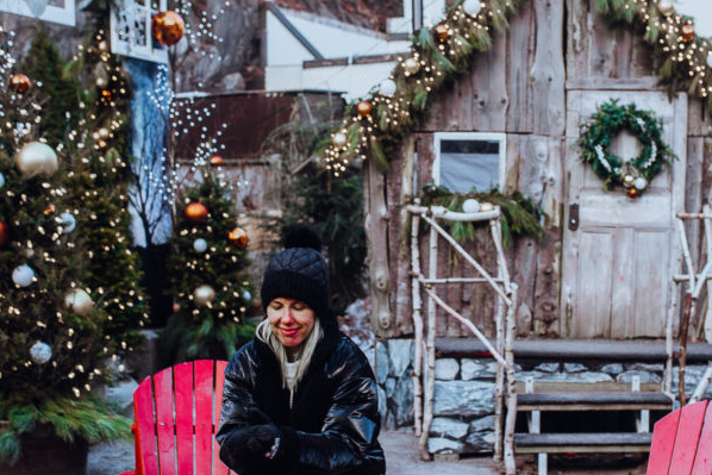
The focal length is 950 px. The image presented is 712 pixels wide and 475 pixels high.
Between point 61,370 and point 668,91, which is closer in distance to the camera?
point 61,370

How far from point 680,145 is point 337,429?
19.1 feet

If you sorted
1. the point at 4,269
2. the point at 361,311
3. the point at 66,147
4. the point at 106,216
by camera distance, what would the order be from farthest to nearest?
the point at 361,311 → the point at 106,216 → the point at 66,147 → the point at 4,269

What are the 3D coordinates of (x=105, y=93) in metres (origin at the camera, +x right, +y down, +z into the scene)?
(-2.44, -1.40, 9.49)

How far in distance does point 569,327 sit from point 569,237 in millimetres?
781

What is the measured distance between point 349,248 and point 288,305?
28.2 feet

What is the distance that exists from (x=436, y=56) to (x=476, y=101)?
1.94 feet

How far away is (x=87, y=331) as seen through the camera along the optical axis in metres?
6.09

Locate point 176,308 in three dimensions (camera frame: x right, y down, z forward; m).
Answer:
(-1.74, 0.70, 9.31)

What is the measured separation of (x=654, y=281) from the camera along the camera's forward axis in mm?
7992

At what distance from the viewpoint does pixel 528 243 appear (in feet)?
26.5

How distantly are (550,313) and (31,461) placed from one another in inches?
171

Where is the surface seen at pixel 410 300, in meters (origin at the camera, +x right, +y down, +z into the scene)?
(0.47, 0.55, 8.18)

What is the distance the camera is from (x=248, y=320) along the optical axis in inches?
374

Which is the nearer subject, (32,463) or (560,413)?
(32,463)

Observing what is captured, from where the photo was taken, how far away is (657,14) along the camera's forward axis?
7.79m

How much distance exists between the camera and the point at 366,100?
793 centimetres

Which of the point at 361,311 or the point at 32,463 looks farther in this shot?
the point at 361,311

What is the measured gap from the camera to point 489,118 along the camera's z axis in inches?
320

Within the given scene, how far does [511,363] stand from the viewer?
688 cm

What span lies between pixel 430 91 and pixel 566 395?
2.78 meters

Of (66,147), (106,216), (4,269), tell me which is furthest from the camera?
(106,216)

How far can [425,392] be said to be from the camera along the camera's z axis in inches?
290
